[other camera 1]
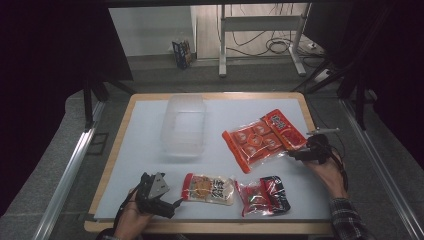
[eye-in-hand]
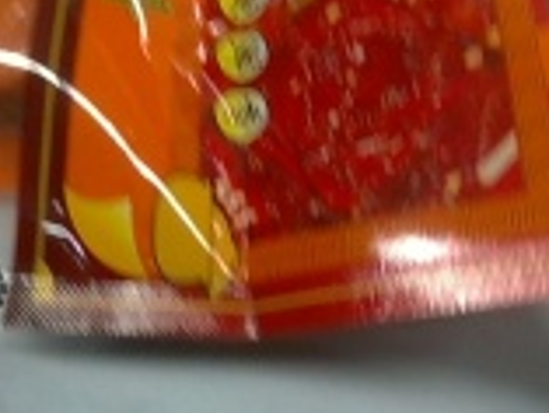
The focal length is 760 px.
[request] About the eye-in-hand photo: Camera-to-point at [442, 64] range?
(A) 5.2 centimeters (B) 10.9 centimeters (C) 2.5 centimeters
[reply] (B)
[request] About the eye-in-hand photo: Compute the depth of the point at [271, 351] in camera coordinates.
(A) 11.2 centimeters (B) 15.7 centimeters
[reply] (A)
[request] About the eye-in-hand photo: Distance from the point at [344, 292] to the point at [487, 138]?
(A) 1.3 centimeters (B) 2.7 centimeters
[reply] (B)
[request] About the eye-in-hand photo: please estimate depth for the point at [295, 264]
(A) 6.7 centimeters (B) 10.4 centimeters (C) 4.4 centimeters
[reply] (B)
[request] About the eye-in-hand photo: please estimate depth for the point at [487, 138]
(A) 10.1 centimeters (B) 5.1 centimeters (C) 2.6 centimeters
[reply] (A)
